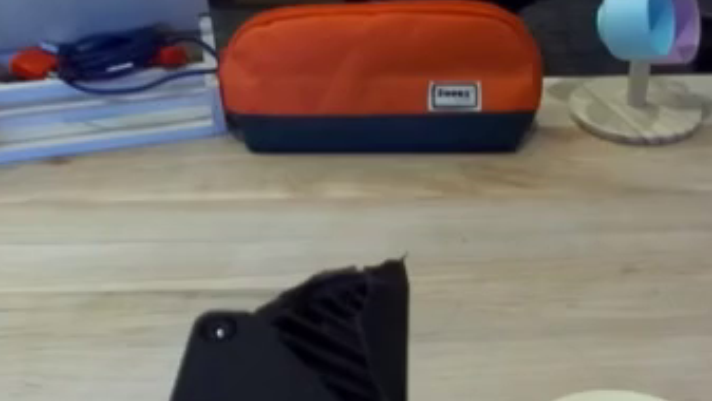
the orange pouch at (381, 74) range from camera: 54.3 cm.
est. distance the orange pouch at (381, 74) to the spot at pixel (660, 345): 26.4 cm.
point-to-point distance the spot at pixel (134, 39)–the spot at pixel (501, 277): 36.4 cm.
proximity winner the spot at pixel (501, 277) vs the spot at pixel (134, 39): The spot at pixel (501, 277).
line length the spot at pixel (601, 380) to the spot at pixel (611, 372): 0.8 cm.
